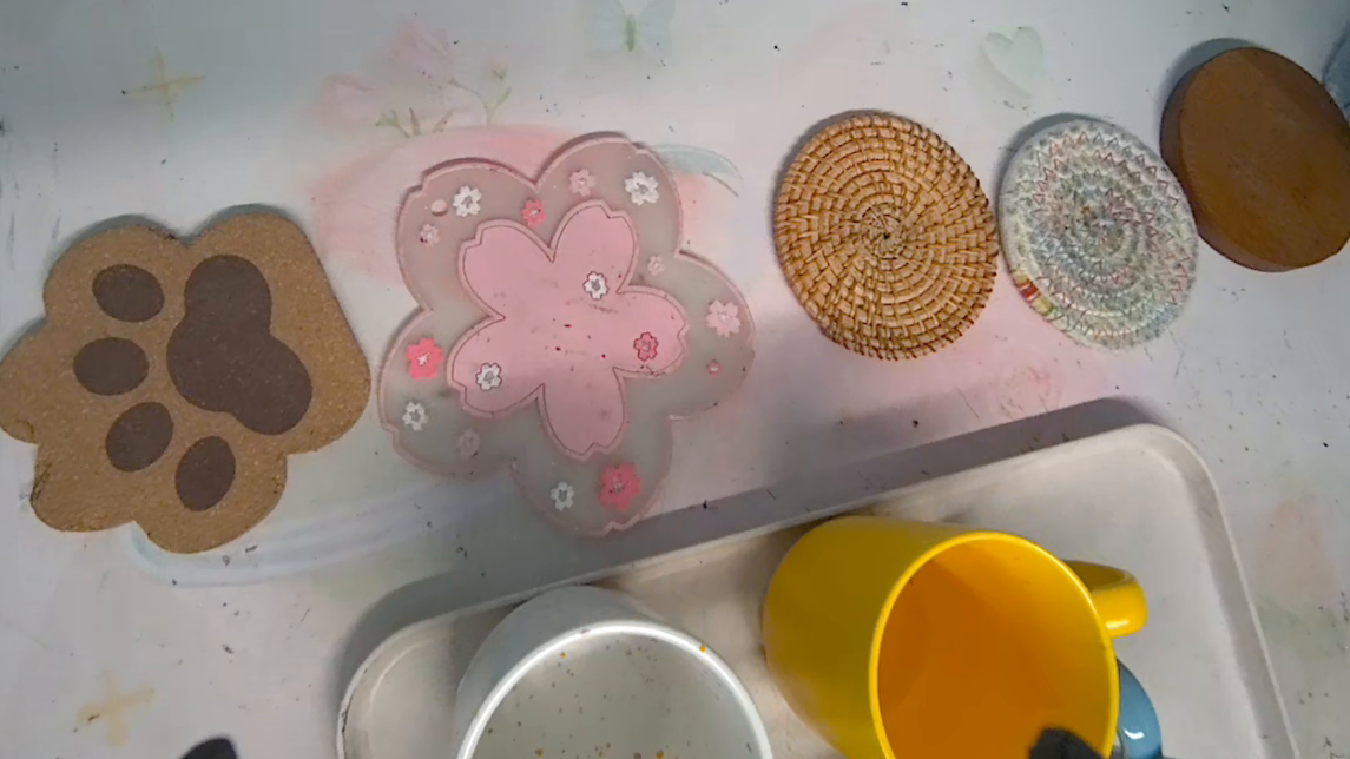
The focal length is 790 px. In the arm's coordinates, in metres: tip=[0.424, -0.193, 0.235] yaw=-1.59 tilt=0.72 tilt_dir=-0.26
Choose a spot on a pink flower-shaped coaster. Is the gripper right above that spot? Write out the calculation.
Pink flower-shaped coaster: at (577, 336)
Where the gripper would land: (517, 558)
Offset right in the image ~ 0.020 m
Offset up in the image ~ 0.080 m
Image right, in the arm's axes = (cos(yaw), sin(yaw)) = (cos(-1.59), sin(-1.59)) = (-0.019, -1.000)
Image up, in the arm's axes = (-sin(yaw), cos(yaw)) = (1.000, -0.019)
Move = offset right * image right + offset up * image up = 0.020 * (-0.019, -1.000) + 0.080 * (1.000, -0.019) = (0.080, -0.022) m
Target = tip + move = (0.424, -0.193) + (0.080, -0.022) = (0.504, -0.215) m
Length of the move = sqrt(0.080**2 + (-0.022)**2) = 0.083 m
Lined up (within 0.02 m)? 0.083 >= 0.02, so no
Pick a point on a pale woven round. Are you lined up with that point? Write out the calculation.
Pale woven round: at (883, 203)
Where the gripper would land: (517, 558)
Offset right in the image ~ 0.160 m
Offset up in the image ~ 0.142 m
Image right, in the arm's axes = (cos(yaw), sin(yaw)) = (cos(-1.59), sin(-1.59)) = (-0.019, -1.000)
Image up, in the arm's axes = (-sin(yaw), cos(yaw)) = (1.000, -0.019)
Move = offset right * image right + offset up * image up = 0.160 * (-0.019, -1.000) + 0.142 * (1.000, -0.019) = (0.139, -0.163) m
Target = tip + move = (0.424, -0.193) + (0.139, -0.163) = (0.563, -0.356) m
Length of the move = sqrt(0.139**2 + (-0.163)**2) = 0.214 m
Lined up (within 0.02 m)? 0.214 >= 0.02, so no
